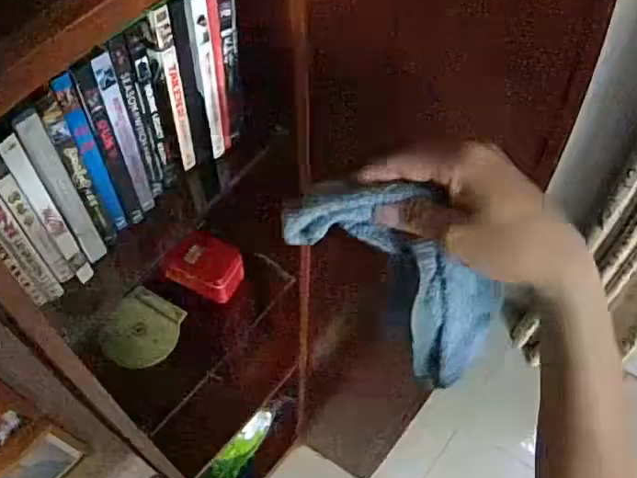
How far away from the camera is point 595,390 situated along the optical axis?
1.026 feet

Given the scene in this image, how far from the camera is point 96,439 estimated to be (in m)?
0.999

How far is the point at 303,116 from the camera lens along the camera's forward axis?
596 millimetres

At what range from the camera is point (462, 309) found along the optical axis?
0.370 metres

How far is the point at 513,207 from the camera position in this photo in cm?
31.4
